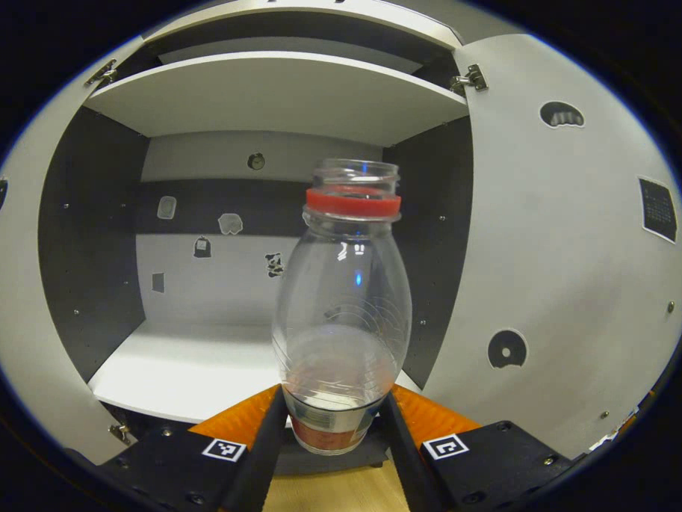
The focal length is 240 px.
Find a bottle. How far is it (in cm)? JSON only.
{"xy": [343, 311], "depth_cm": 7.5}
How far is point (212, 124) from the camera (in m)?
0.31
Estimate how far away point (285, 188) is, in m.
0.41
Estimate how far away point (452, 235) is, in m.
0.26
